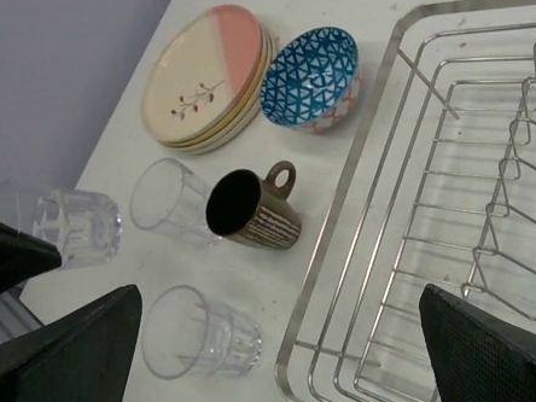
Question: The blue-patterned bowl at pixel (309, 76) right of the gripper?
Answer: Yes

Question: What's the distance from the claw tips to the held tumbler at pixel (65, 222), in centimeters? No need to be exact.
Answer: 31 centimeters

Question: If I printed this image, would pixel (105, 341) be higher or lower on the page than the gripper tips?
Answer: Lower

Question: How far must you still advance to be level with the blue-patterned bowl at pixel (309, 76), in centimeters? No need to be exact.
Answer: 38 centimeters

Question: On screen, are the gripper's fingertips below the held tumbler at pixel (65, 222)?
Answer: Yes

